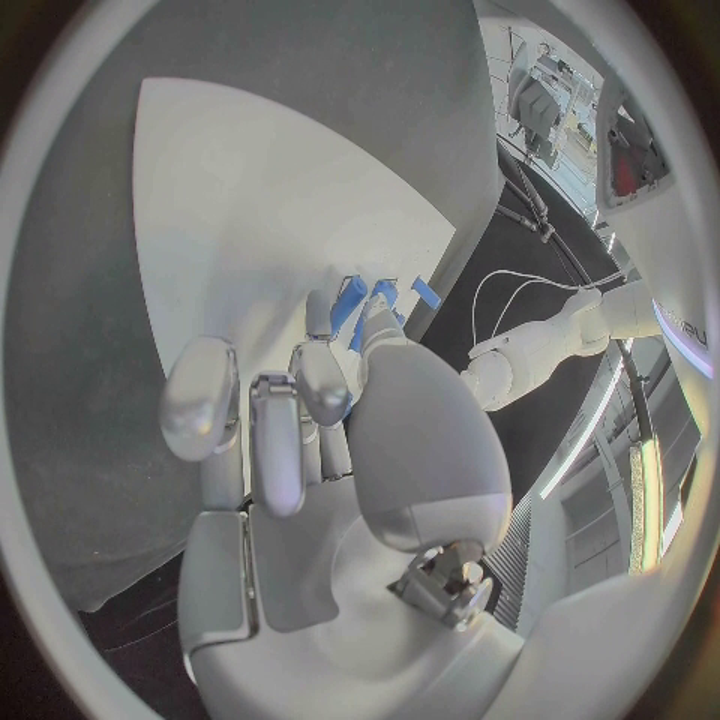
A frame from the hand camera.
the surface at x=510, y=386 to the surface at x=311, y=134 dist: 41.8 cm
the surface at x=311, y=134 depth: 6.9 cm
the surface at x=324, y=233 observed depth: 11.3 cm
depth at the surface at x=510, y=386: 31.4 cm
the surface at x=494, y=222 distance from lens: 57.4 cm
